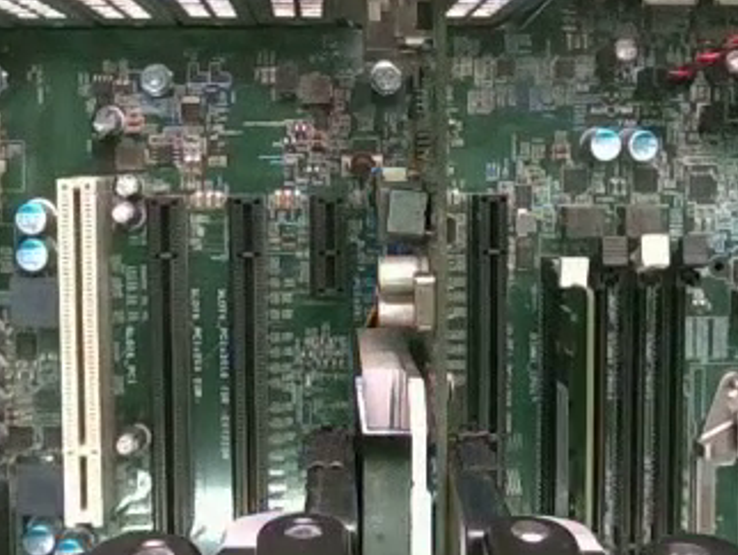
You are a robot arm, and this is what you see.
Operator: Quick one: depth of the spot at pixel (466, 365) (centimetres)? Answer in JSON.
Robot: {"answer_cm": 23.9}
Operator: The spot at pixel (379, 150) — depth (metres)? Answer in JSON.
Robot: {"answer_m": 0.233}
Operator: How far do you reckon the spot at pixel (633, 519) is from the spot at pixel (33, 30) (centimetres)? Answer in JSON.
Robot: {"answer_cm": 20.2}
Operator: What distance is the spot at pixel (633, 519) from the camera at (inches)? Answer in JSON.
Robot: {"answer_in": 9.7}
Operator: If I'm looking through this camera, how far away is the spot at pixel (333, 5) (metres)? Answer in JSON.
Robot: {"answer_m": 0.200}
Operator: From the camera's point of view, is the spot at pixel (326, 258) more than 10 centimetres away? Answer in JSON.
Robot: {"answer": true}
